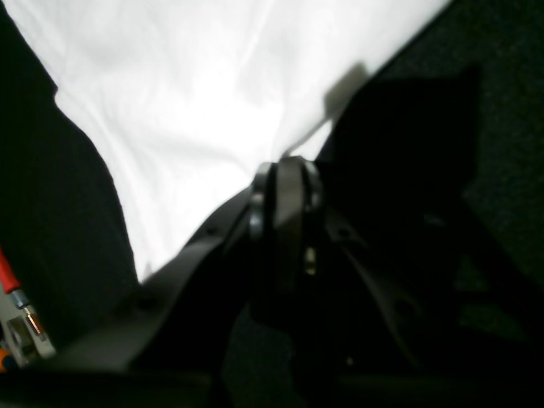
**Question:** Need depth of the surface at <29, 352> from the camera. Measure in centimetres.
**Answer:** 36.0 cm

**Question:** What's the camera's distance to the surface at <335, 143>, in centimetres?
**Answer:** 11.7 cm

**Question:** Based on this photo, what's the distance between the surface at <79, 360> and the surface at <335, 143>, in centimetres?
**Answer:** 10.0 cm

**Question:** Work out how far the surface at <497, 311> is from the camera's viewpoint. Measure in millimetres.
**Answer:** 103 mm

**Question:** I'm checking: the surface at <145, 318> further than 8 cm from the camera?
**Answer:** no

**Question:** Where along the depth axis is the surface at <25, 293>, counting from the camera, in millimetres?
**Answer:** 342 mm

